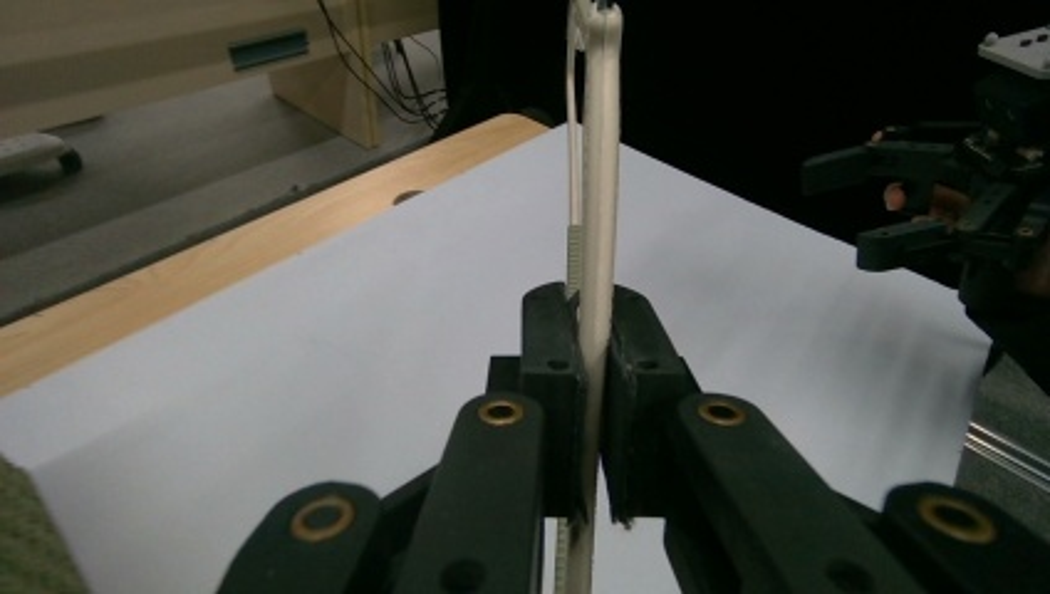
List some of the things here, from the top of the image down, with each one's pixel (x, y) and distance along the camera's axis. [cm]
- wooden desk: [60, 63], 108.1 cm
- wooden desk: [33, 347], 39.3 cm

